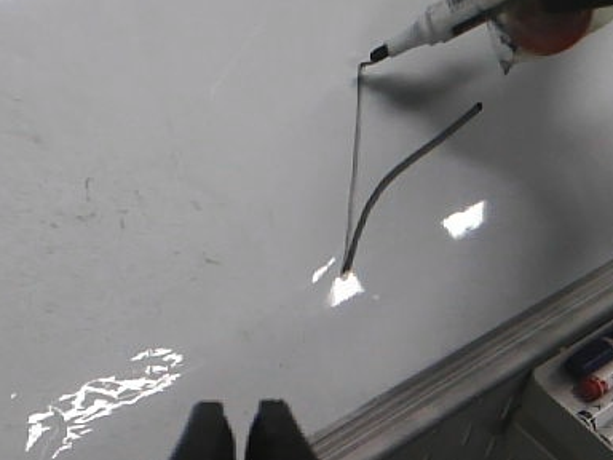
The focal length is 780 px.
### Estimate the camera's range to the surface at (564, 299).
0.34 meters

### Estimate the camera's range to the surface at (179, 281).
0.25 meters

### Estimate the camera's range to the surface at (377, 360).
0.28 meters

